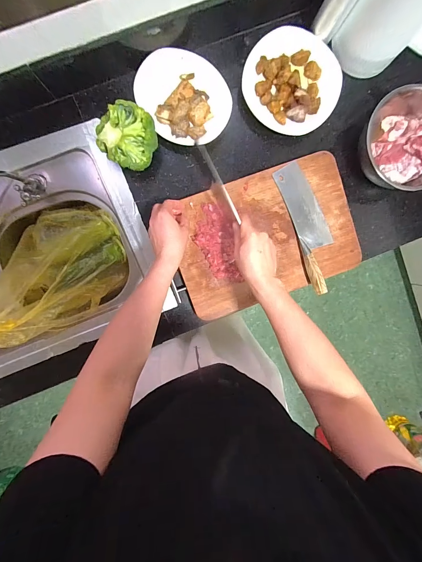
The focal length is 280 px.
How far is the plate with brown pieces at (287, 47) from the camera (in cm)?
57.3
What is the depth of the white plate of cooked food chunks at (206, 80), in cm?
56.4
